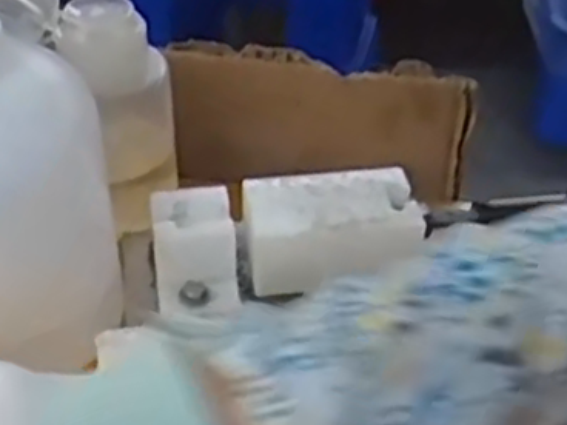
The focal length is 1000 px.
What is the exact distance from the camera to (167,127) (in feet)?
1.546

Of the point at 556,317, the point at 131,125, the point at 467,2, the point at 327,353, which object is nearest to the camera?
the point at 327,353

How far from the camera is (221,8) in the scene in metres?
1.705

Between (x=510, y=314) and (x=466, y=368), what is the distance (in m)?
0.023

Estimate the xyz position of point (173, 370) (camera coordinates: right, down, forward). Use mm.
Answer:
(-29, 41, 259)

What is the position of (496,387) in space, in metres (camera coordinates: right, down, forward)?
(0.062, 0.051, 0.288)

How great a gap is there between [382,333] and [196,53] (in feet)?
0.828

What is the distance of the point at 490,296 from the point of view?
0.974ft

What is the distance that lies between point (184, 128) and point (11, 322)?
174 millimetres

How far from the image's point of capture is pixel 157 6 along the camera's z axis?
1.768m

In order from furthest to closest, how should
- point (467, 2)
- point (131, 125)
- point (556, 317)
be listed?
point (467, 2), point (131, 125), point (556, 317)

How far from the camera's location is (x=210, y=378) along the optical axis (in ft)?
0.830

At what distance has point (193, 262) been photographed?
40.2 centimetres

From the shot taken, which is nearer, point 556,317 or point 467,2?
point 556,317

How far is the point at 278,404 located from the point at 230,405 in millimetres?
12

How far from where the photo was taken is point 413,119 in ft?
1.610

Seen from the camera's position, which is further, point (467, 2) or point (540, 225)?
point (467, 2)

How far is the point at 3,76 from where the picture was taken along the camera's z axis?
343mm

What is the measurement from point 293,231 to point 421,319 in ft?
0.377

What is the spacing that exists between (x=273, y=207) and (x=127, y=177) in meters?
0.090

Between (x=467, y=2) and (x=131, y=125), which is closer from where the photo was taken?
(x=131, y=125)

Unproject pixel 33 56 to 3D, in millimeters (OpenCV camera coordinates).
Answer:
(-88, -55, 352)

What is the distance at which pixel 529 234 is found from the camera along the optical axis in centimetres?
31.7
